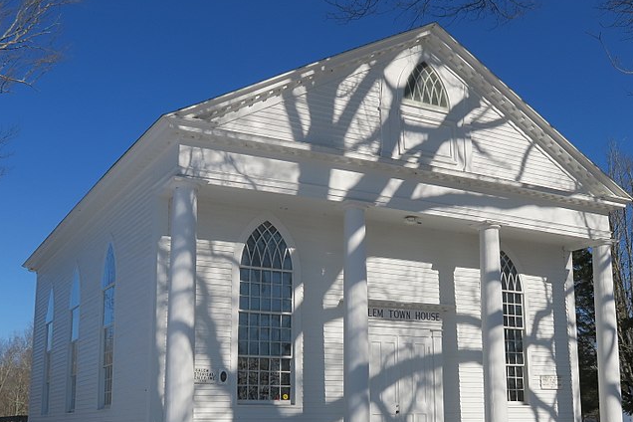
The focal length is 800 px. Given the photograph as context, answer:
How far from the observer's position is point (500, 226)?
15616mm

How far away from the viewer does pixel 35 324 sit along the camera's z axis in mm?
23149

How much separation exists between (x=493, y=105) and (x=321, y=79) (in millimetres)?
4005

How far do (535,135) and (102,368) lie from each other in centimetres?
1005

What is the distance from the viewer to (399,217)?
1514 centimetres

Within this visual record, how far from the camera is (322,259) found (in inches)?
585

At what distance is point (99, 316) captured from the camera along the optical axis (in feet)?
55.5

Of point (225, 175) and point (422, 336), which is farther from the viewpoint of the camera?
point (422, 336)

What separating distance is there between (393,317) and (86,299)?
722 cm

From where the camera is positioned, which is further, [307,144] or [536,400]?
[536,400]

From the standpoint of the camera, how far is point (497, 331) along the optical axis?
14.7 m

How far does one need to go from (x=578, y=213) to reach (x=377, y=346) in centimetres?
537

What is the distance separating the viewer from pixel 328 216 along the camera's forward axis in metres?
15.0

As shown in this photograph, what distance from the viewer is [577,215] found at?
16774mm

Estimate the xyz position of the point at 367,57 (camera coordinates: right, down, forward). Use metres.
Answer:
(0.96, -2.83, 15.09)

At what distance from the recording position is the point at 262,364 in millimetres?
13890

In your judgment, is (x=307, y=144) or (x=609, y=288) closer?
(x=307, y=144)

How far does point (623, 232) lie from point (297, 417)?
88.0ft

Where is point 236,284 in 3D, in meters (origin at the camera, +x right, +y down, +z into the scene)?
(-1.38, 1.27, 13.98)

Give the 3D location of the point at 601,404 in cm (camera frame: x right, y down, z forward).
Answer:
(601, 407, 1635)

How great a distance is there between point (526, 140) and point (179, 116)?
24.9 ft
